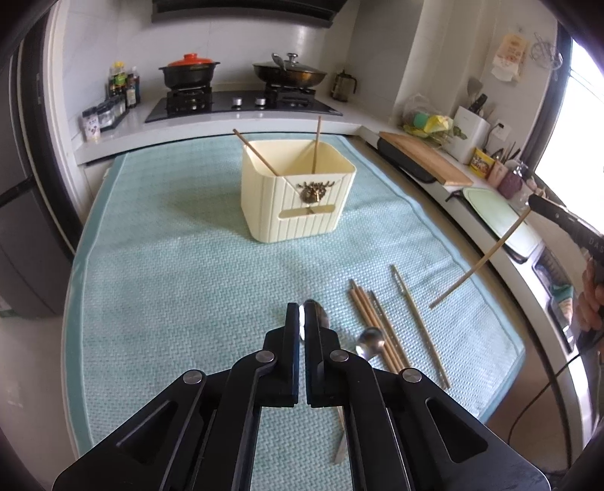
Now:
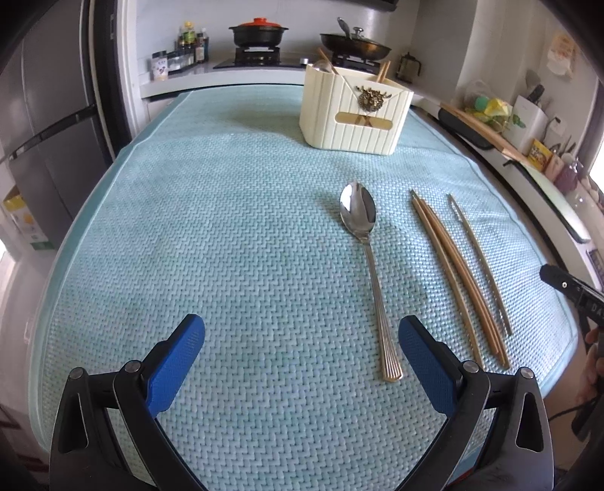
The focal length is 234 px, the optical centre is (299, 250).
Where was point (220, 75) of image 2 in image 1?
[153, 133]
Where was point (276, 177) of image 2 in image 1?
[234, 296]
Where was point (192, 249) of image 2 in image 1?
hidden
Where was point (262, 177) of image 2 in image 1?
[221, 298]
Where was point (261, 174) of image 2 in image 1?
[219, 294]
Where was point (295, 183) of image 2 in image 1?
[252, 300]
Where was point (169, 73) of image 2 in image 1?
[101, 130]
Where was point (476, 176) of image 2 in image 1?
[418, 220]
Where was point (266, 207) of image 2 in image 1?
[235, 337]
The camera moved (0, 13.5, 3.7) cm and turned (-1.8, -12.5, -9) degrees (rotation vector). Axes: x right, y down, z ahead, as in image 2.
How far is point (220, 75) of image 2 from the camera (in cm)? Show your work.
Match in image 1: (153, 133)
Lens distortion: too large to triangulate
Depth ~ 55.3 cm
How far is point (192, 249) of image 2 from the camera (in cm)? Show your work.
Match in image 1: hidden, so can't triangulate
Depth ~ 20.0 cm
